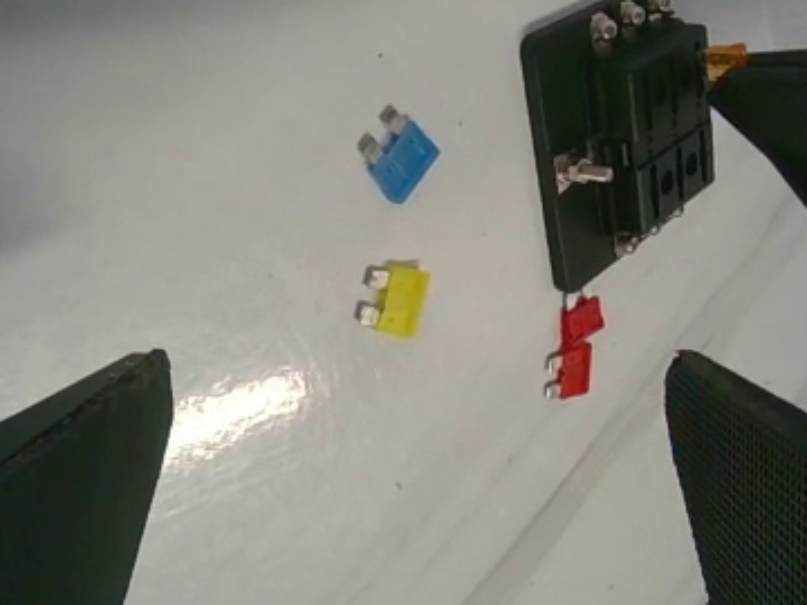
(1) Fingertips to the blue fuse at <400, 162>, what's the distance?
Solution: about 88 millimetres
